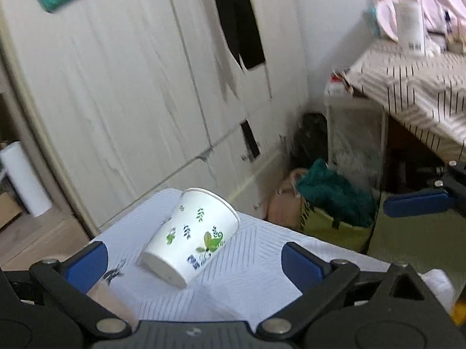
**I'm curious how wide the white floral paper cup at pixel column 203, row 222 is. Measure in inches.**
2.1

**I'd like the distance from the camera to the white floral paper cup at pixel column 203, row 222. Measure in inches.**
10.1

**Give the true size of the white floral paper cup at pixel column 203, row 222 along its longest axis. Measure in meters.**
0.099

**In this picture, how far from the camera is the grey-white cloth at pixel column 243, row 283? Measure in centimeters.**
24.9

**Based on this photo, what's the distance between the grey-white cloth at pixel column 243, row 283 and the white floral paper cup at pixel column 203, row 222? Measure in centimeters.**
7.1

